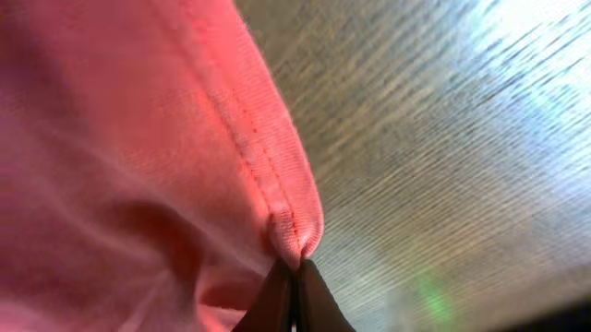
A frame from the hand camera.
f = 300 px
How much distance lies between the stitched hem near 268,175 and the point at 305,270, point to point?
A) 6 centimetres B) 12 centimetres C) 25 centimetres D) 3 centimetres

D

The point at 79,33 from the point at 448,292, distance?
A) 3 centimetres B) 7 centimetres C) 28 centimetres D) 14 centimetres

D

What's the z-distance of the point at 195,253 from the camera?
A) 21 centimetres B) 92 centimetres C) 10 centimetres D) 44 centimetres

C

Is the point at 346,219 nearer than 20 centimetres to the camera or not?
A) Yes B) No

A

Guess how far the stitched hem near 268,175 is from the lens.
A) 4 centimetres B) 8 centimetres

B

